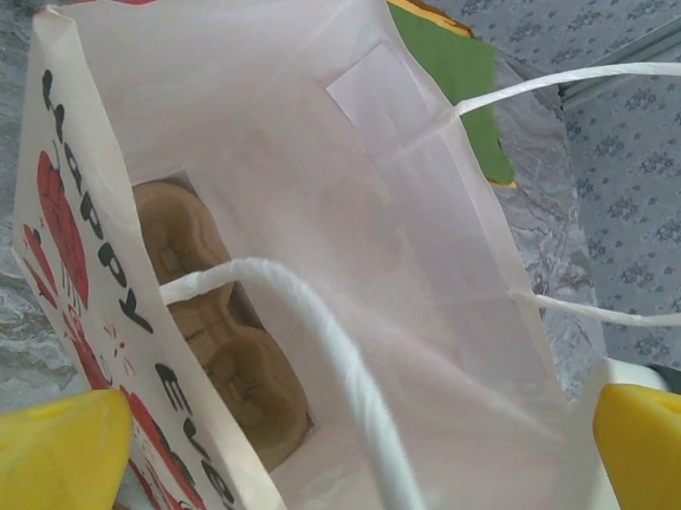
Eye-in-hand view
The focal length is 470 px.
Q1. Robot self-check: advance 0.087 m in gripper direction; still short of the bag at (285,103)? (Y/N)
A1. Y.

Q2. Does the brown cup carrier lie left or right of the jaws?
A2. Left.

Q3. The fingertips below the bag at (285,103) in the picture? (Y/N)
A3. Y.

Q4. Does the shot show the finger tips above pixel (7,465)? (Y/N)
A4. Y.

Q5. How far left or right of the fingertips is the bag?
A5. Left: 0.036 m.

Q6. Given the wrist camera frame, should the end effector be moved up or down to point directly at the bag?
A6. Up.

